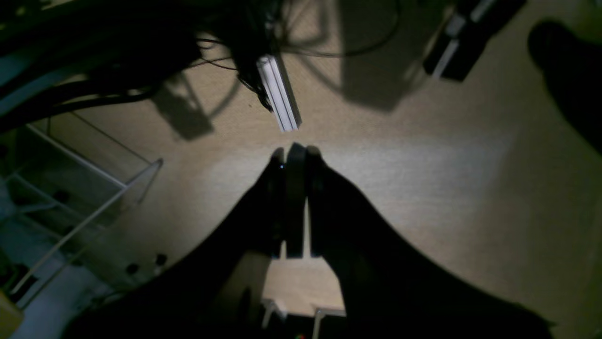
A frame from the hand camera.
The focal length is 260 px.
Where along the depth axis is the spot at [382, 103], counting from the camera? No need to be exact. Answer: 65 cm
Where along the depth axis is the spot at [336, 157], counting from the camera? No need to be exact. Answer: 76 cm
Where along the depth axis is the spot at [382, 109], counting from the camera? No need to be exact. Answer: 66 cm
What's the distance between the spot at [336, 157] and the spot at [382, 103]? No need to be exact. Answer: 20 cm
